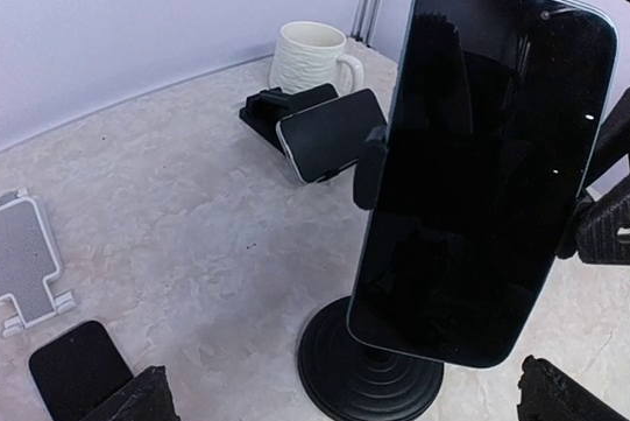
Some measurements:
To bring the fingertips to the dark phone at 79,367, the gripper must move 18.7 cm to the left, 13.0 cm down and 9.1 cm forward.
